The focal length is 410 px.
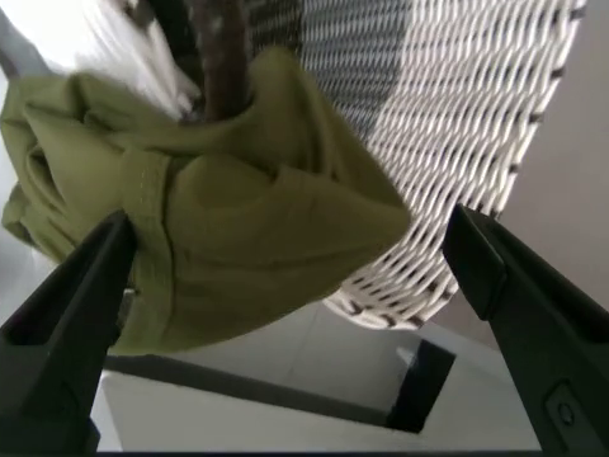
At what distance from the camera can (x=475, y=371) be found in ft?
2.896

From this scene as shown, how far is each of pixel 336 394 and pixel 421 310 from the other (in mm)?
693

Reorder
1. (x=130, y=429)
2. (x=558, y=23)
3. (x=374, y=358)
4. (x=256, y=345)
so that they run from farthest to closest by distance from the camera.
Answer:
(x=374, y=358)
(x=256, y=345)
(x=130, y=429)
(x=558, y=23)

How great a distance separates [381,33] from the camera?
0.397m

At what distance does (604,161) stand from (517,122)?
1.828 feet

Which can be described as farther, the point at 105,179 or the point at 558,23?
the point at 558,23

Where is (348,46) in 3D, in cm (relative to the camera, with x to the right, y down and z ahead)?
(4.4, -18.8, 42.8)

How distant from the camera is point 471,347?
2.567ft

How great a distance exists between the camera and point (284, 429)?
25.45 inches

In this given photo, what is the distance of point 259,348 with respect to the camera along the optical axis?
0.755 metres

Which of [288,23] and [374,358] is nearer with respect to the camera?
[288,23]

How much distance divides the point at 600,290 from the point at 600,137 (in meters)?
0.257

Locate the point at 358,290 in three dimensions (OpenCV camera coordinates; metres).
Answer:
(0.035, 0.041, 0.282)

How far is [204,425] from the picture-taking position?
1.761 ft

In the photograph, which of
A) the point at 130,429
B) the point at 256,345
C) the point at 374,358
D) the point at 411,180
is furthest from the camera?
the point at 374,358

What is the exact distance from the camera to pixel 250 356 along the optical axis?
746 mm

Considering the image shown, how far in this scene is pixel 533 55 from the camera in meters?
0.293

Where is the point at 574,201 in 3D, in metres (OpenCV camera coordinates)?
(0.452, -0.046, 0.738)

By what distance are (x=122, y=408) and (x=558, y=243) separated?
0.722m

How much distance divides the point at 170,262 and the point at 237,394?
0.652 m

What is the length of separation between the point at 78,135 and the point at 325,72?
336mm

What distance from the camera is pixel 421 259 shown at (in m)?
0.312

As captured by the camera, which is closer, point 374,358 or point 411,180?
point 411,180
